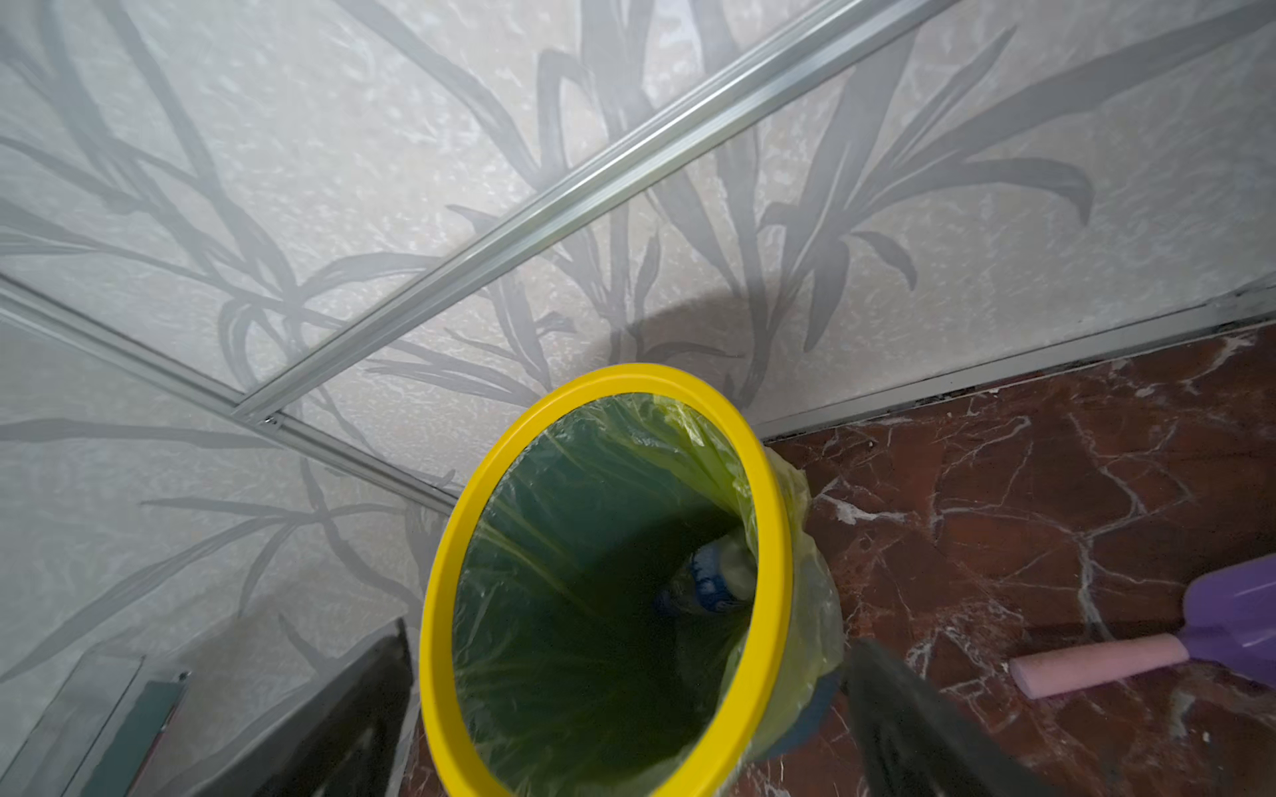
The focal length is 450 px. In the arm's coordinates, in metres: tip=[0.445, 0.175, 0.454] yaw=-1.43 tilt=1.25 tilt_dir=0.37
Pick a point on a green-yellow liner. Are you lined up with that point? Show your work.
Green-yellow liner: at (553, 552)
Spot straight below the gripper: (916, 772)
Gap right in the image ≈ -0.222 m
Gap up in the image ≈ 0.155 m
Image right, in the arm's axes = (cos(yaw), sin(yaw)) = (cos(-1.43), sin(-1.43)) = (0.140, -0.990)
Image up, in the arm's axes = (-sin(yaw), cos(yaw)) = (0.990, 0.140)
Move = gap right × image right + gap up × image up = -0.222 × (0.140, -0.990) + 0.155 × (0.990, 0.140) = (0.122, 0.241) m
Target = tip + move = (0.445, 0.175) + (0.122, 0.241) = (0.567, 0.416) m
Distance to move = √(0.122² + 0.241²) = 0.270 m
Lined up (within 0.02 m)? 0.270 ≥ 0.02, so no
